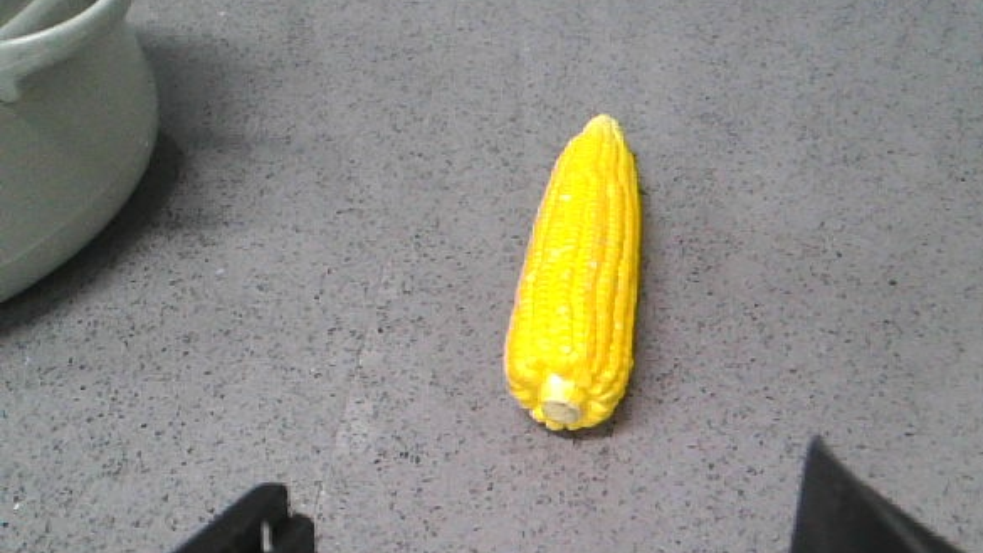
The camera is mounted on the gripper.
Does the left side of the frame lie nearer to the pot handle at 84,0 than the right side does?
yes
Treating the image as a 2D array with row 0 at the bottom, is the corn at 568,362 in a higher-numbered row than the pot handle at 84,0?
no
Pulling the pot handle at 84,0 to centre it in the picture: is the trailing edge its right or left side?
left
